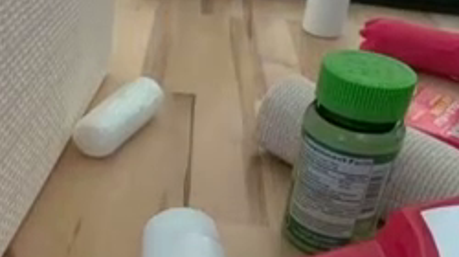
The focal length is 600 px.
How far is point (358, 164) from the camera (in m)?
0.330
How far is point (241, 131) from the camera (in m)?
0.499
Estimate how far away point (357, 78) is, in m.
0.306
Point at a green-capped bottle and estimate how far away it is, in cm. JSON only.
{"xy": [351, 125], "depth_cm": 31.9}
